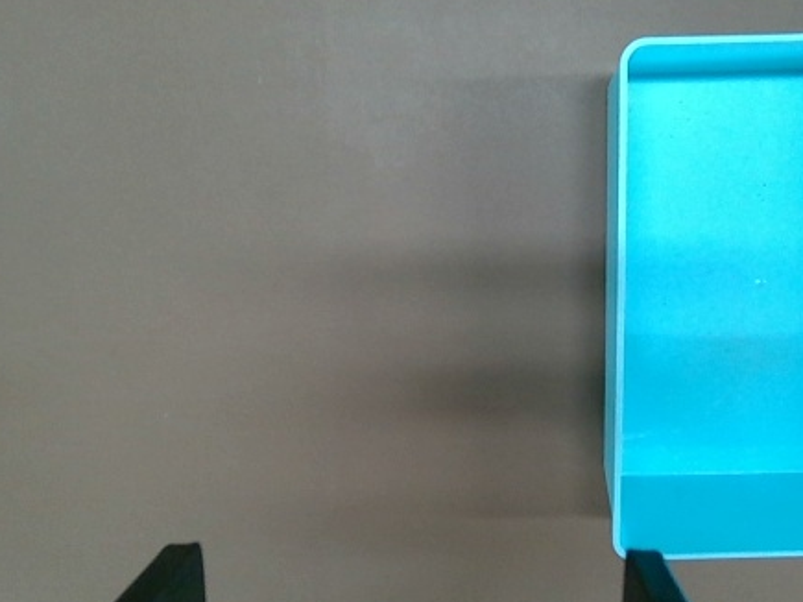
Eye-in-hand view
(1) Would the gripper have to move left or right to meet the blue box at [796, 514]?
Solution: It's right for the blue box at [796, 514].
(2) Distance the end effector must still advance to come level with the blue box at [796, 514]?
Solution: The blue box at [796, 514]: 31.7cm.
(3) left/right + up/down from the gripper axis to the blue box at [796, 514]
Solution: Move the gripper 24.3cm right and 12.2cm down.
